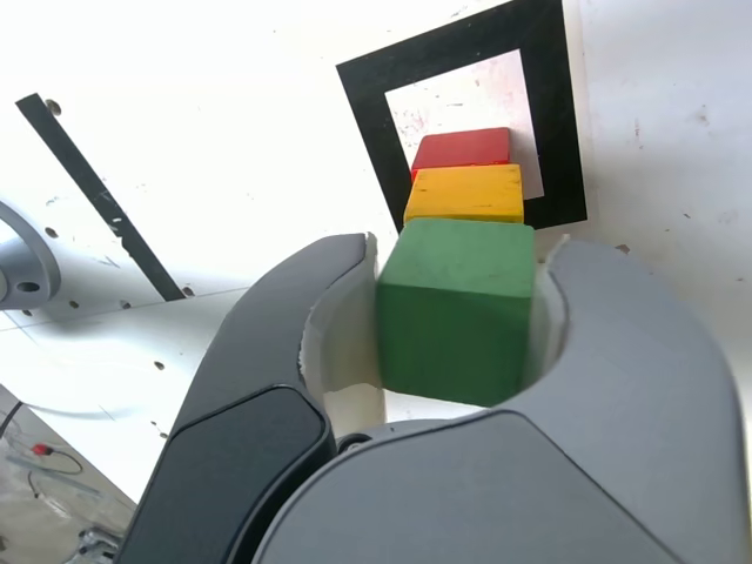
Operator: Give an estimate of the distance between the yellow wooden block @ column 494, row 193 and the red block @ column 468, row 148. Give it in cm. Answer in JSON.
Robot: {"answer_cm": 5.3}
